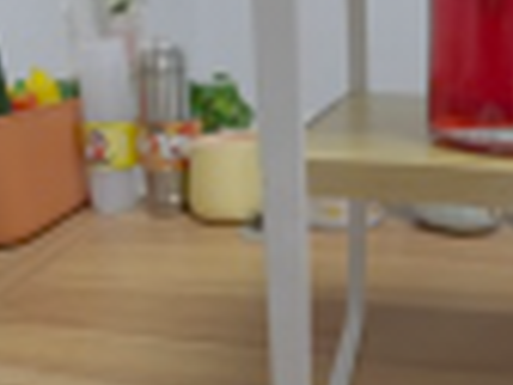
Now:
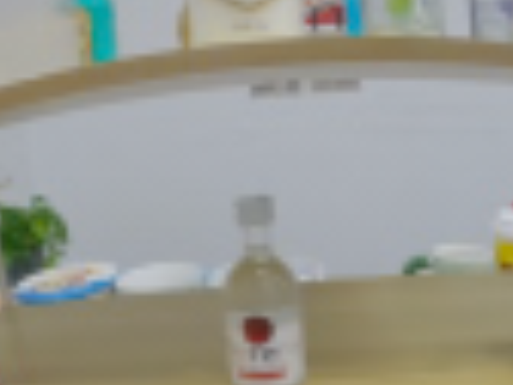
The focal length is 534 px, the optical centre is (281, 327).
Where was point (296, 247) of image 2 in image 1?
hidden
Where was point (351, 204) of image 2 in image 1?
out of view
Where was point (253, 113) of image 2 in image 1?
hidden
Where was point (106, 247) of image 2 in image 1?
hidden
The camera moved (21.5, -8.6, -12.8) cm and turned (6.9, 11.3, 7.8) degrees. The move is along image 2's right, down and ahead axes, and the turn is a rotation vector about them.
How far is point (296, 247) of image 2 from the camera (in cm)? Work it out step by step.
In image 1: hidden, so can't triangulate
Depth ≈ 213.9 cm
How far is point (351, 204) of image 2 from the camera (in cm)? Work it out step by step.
In image 1: out of view, so can't triangulate
Depth ≈ 206.6 cm
